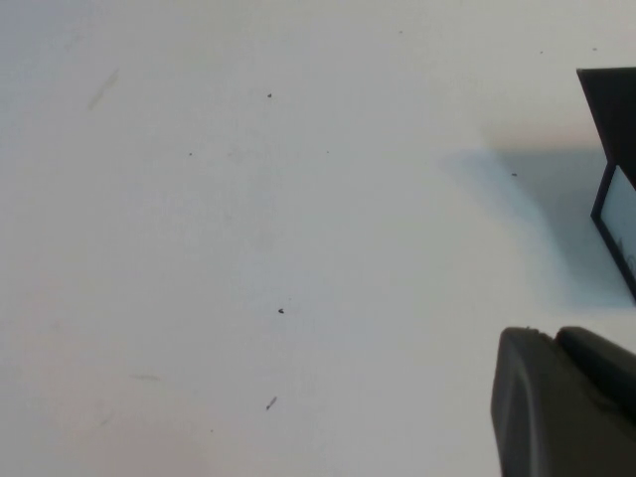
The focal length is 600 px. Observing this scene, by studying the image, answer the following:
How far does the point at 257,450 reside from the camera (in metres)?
0.263

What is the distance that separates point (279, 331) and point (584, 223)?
183mm

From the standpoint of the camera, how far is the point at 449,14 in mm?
553

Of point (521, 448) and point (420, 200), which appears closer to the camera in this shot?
point (521, 448)

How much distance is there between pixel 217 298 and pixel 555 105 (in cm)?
27.7

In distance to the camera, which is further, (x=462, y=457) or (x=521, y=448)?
(x=462, y=457)

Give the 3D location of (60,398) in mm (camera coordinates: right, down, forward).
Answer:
(-123, 74, 293)

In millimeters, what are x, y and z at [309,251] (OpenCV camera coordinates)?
(-3, 3, 349)

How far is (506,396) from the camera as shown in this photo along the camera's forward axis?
0.097 m

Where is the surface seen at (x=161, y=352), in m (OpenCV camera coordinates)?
(-0.078, 0.054, 0.307)

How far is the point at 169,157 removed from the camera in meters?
0.436

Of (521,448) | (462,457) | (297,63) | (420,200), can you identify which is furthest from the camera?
(297,63)

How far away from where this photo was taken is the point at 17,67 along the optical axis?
557 millimetres

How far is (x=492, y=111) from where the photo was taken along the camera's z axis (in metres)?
0.434

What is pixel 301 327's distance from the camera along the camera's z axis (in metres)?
0.309

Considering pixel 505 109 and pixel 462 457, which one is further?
pixel 505 109

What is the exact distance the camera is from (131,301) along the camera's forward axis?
1.097ft

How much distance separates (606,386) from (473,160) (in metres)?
0.324

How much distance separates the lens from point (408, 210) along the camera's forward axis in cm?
36.6

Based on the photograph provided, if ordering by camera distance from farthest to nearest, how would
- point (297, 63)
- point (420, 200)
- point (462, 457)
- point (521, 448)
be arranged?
1. point (297, 63)
2. point (420, 200)
3. point (462, 457)
4. point (521, 448)

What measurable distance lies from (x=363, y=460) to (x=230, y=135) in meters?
0.273

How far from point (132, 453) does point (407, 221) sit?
0.642 ft

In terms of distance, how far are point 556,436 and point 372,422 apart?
0.204 m
